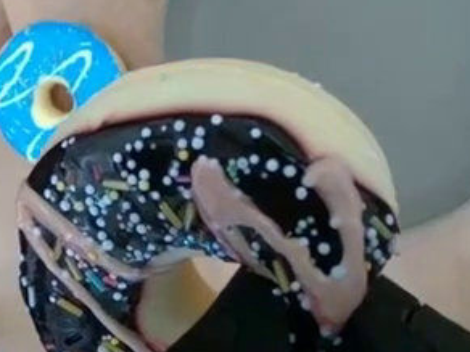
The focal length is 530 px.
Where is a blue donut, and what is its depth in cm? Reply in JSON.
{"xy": [55, 53], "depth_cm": 27.4}
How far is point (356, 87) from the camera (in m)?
0.281
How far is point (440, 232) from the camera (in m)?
0.303
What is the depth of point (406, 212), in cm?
28.7
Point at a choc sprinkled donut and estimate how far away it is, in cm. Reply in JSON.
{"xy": [211, 161], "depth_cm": 8.1}
